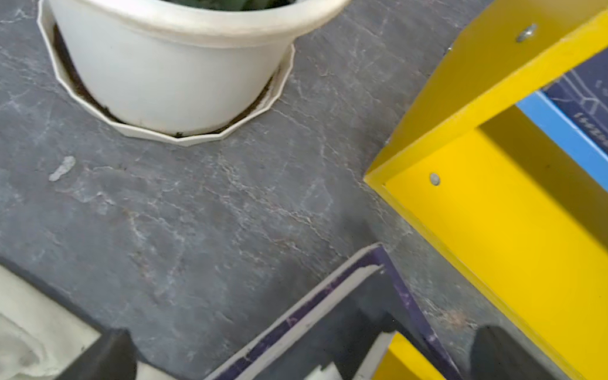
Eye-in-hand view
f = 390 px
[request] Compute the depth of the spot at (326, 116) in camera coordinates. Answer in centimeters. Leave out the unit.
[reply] 30.4
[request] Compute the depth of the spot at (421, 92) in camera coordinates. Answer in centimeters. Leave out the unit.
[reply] 33.9
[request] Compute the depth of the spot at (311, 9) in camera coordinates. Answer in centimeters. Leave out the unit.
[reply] 14.2
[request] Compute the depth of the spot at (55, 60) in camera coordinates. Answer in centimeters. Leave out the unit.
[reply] 22.6
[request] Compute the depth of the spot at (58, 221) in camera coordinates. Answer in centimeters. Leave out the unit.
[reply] 22.3
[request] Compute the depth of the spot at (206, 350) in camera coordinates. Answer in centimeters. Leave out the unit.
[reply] 23.5
